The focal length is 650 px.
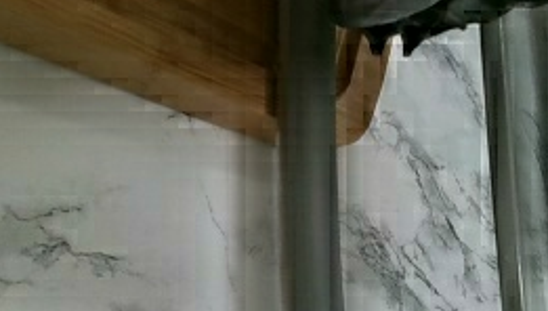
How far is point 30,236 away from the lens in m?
0.16

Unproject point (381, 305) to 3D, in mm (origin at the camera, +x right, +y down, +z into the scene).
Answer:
(39, 55, 238)

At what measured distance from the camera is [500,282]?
0.947ft

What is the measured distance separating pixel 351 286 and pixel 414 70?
101 mm

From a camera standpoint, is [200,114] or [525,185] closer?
[200,114]

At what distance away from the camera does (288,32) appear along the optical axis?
0.19 m

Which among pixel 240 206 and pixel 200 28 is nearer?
pixel 200 28

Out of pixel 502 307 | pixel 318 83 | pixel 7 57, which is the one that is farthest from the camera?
pixel 502 307

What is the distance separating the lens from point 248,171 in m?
0.21

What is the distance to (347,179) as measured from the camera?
0.24 metres

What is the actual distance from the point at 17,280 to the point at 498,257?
21.1cm

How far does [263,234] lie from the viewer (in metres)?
0.21

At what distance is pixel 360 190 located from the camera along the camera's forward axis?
243 mm

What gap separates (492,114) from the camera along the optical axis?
1.006ft

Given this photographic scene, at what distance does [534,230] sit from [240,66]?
0.597 ft

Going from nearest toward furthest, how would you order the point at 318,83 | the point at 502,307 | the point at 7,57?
the point at 7,57
the point at 318,83
the point at 502,307

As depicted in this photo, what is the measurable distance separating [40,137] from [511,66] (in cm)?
23.0

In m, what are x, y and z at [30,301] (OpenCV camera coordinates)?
(-0.059, 0.036, 0.159)

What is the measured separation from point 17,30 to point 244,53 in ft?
0.20

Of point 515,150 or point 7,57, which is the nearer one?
point 7,57

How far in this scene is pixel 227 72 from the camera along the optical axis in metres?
0.19

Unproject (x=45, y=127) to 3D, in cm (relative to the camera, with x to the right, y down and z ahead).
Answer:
(-5.9, -0.7, 16.9)

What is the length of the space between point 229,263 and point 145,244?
2.9 centimetres
